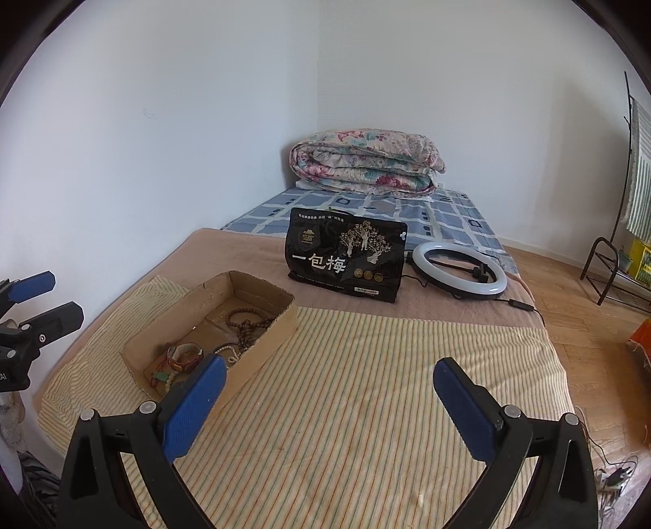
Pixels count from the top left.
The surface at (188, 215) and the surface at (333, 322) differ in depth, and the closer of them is the surface at (333, 322).
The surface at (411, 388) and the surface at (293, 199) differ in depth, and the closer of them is the surface at (411, 388).
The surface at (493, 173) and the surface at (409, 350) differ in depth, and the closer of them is the surface at (409, 350).
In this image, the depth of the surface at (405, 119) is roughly 126.8 cm.
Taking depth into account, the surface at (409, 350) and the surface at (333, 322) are 13.5 cm apart.
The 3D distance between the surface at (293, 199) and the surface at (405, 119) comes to 91.7 cm.
